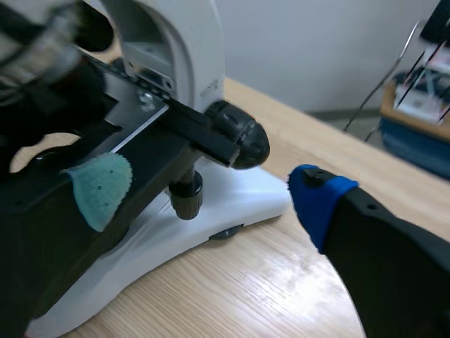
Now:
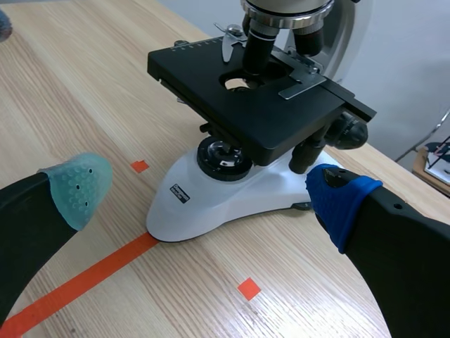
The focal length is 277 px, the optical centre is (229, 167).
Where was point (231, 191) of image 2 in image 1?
[107, 266]
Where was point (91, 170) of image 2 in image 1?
out of view
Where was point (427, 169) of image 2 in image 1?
[396, 107]
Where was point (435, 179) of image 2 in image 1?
[405, 116]
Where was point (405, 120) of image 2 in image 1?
[368, 55]
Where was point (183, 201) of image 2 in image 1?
hidden
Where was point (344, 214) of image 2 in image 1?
on the gripper
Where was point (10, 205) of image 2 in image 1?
on the gripper
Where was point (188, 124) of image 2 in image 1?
hidden
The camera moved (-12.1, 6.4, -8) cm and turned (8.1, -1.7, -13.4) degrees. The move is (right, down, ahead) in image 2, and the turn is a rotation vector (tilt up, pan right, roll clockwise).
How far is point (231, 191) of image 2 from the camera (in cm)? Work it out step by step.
Match in image 1: (107, 266)
Lens distortion: small
Without the rotation = (107, 266) rotated by (-8.1, 1.7, 13.4) degrees = (85, 278)
Parallax in x = 85 - 231 = -146 px
Pixels from centre = 85 - 229 = -144 px
Depth = (focal length * move right - pixels from centre * move ahead) / parallax = (277 * (-12.1) - (-144) * (-8)) / (-146) = (-3351.7 - 1152) / (-146) = -4503.7 / (-146) = 30.8 cm
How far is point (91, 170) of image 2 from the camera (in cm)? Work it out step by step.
Match in image 1: out of view, so can't triangulate
Depth ≈ 10.4 cm
